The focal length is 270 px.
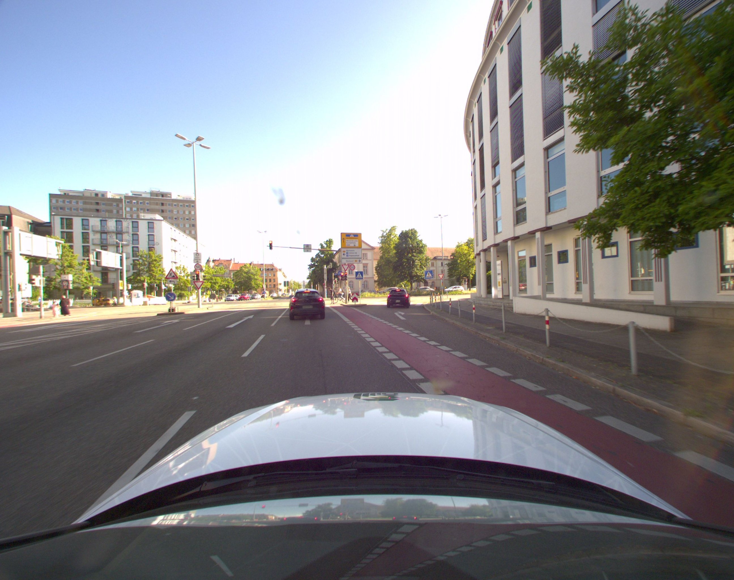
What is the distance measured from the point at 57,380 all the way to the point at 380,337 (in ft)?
22.7

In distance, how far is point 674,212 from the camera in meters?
4.69

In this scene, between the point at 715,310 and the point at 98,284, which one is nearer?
the point at 715,310

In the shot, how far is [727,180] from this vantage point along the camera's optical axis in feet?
13.5

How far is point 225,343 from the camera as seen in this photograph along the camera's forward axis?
7.93 m

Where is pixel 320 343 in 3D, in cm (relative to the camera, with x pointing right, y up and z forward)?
(-145, -152, 774)

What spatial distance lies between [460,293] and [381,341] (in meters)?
45.0

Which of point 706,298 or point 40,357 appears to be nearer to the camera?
point 40,357

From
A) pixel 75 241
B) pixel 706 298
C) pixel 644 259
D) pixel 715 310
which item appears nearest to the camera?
pixel 715 310

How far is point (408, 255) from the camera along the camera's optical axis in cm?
6652

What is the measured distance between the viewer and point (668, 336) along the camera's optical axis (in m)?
6.85

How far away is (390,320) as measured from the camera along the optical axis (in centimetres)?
1333

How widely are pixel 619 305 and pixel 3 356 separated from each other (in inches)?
737

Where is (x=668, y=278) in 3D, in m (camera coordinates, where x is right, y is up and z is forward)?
(10.84, 0.35, 10.05)

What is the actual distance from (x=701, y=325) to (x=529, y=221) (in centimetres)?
805

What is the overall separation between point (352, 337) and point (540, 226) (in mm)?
11261

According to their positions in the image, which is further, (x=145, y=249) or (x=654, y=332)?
(x=145, y=249)

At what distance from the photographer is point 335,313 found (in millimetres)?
17008

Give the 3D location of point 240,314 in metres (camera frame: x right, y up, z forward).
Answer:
(-8.24, -1.63, 17.26)

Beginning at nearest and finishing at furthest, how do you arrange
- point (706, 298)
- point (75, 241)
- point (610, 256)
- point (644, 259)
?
point (706, 298) → point (644, 259) → point (610, 256) → point (75, 241)

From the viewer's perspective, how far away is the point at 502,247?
814 inches

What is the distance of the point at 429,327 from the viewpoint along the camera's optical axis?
10822 millimetres

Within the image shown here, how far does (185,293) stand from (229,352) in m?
69.6
